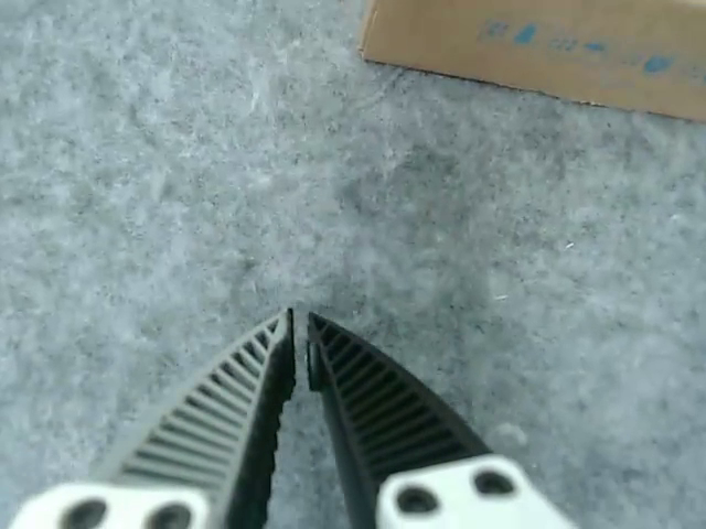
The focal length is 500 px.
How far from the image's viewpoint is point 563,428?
14.5 centimetres

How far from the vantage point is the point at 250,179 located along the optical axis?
15.0cm

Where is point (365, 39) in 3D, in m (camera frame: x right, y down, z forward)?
(0.005, -0.069, 0.151)

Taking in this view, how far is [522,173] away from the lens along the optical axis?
0.16m

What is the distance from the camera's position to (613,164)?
0.16 metres

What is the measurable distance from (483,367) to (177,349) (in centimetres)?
8.8

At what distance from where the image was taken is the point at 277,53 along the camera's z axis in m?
0.16

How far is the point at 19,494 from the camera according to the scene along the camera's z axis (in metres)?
0.13

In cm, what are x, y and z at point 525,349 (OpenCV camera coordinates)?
(5.2, 2.4, 14.7)

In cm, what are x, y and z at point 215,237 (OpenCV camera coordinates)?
(-4.0, -0.9, 14.6)

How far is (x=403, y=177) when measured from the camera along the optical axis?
0.15 m

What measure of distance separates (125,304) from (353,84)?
0.313 feet

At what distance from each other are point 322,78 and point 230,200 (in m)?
0.05

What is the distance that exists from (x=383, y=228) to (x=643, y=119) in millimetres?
95

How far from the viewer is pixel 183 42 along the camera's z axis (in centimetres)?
15.5

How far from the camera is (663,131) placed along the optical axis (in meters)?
0.16

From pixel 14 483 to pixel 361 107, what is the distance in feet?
0.47

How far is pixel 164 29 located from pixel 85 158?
0.05 meters
